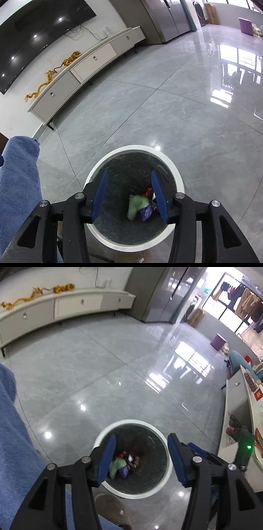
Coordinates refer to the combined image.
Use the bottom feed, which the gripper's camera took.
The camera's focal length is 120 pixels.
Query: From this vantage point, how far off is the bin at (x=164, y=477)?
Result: about 31.4 cm
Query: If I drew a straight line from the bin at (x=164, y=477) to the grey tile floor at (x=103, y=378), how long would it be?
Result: about 69.3 cm
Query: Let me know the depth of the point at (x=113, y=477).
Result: about 40.7 cm
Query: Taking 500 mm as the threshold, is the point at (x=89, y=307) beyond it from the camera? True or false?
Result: true
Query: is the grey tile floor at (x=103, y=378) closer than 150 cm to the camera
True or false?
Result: true
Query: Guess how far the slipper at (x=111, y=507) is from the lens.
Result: about 36.0 cm
